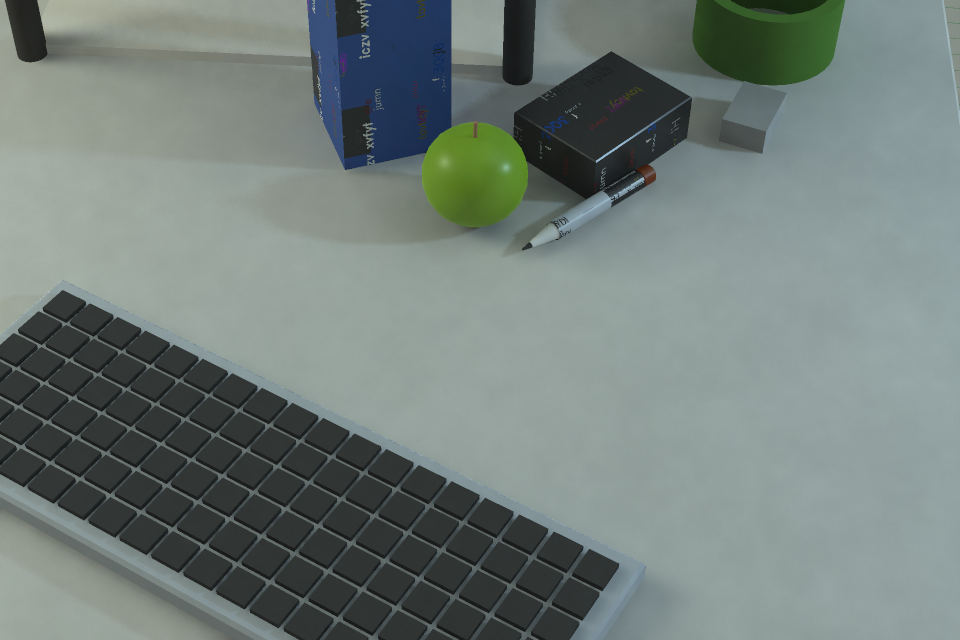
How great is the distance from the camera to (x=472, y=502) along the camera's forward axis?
2.588ft

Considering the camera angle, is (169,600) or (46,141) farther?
(46,141)

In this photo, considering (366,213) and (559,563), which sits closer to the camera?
(559,563)

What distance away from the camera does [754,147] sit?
1.000 metres

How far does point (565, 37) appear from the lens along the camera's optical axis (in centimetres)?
108.1

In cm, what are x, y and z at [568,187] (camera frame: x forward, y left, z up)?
(97.5, -5.2, 7.8)

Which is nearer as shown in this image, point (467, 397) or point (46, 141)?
point (467, 397)

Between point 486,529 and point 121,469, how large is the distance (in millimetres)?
180

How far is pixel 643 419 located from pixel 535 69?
30.0 cm

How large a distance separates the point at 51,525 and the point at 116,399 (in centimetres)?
8.1

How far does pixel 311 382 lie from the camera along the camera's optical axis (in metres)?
0.865

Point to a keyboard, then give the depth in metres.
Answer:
(271, 498), 0.791 metres

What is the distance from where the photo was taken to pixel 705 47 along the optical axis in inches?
41.65

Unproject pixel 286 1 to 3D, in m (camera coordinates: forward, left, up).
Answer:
(1.093, 0.128, 0.211)

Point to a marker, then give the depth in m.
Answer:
(594, 206), 0.949 m

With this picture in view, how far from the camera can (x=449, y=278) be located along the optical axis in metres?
0.921

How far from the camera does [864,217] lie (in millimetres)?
961

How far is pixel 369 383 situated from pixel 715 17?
0.349 m

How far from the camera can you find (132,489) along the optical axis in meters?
0.792
